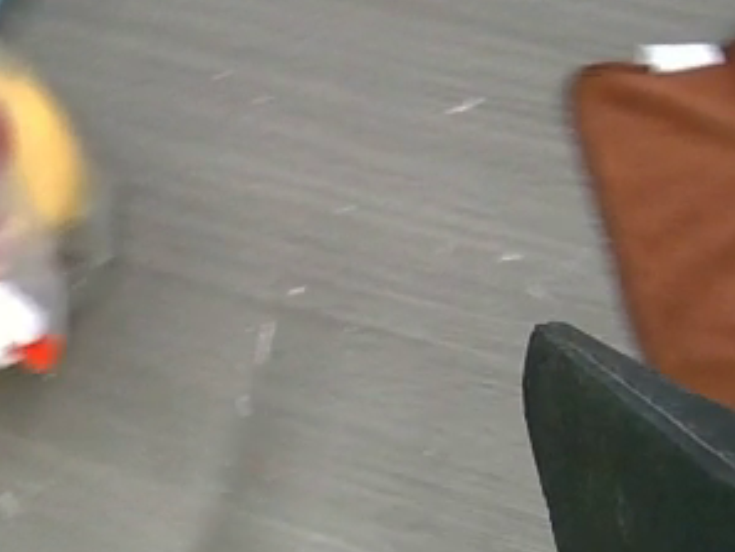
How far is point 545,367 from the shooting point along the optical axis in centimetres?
14.6

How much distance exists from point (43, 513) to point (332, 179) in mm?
177

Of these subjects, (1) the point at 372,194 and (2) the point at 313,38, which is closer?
(1) the point at 372,194

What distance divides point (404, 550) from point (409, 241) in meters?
0.122

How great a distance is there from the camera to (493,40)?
44.3 centimetres

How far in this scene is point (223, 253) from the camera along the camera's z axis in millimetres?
396

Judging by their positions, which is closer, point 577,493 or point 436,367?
point 577,493

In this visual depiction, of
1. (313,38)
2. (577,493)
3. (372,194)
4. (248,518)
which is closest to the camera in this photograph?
(577,493)

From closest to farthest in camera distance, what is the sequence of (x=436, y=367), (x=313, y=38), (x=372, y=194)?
(x=436, y=367) → (x=372, y=194) → (x=313, y=38)

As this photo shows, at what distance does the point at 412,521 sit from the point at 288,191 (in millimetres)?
141

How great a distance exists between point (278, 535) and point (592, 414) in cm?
25.1

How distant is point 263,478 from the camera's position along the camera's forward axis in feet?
1.196

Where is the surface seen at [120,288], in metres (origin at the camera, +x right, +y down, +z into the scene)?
(-0.101, 0.005, 0.388)

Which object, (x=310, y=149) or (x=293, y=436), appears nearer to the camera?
(x=293, y=436)

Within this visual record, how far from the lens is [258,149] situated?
41.5cm

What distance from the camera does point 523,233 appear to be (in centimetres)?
40.8

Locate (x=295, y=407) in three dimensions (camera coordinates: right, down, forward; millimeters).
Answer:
(-28, 50, 375)

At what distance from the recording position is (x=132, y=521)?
35.5 centimetres

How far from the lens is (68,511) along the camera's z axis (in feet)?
1.164

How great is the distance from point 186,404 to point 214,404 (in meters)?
0.011

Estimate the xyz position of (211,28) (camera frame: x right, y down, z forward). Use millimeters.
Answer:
(-72, -114, 437)

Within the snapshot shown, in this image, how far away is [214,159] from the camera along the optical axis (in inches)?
16.22

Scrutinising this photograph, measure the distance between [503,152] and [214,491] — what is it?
0.608 feet
